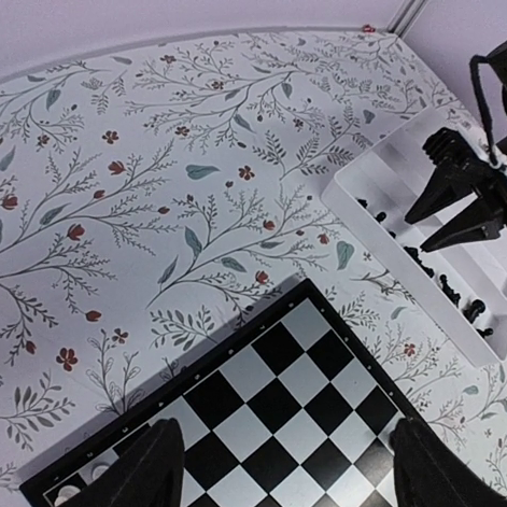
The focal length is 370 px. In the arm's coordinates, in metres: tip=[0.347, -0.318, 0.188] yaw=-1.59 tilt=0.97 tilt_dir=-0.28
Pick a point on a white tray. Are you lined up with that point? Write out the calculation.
White tray: pixel (470, 263)
Where the gripper would land if lowered vertically: (204, 429)
Error right in the picture ≈ 0.274 m
Error up in the picture ≈ 0.166 m
Picture right, in the arm's axes = (cos(yaw), sin(yaw)) = (cos(-1.59), sin(-1.59)) = (-0.019, -1.000)
Picture up, in the arm's axes = (-sin(yaw), cos(yaw)) = (1.000, -0.019)
Move = error right × picture right + error up × picture up = 0.274 × (-0.019, -1.000) + 0.166 × (1.000, -0.019) = (0.161, -0.277) m
Goal = tip + move = (0.347, -0.318) + (0.161, -0.277) = (0.508, -0.595) m
Distance to move = √(0.161² + (-0.277)²) = 0.320 m
Lined up (within 0.02 m)? 0.320 ≥ 0.02, so no
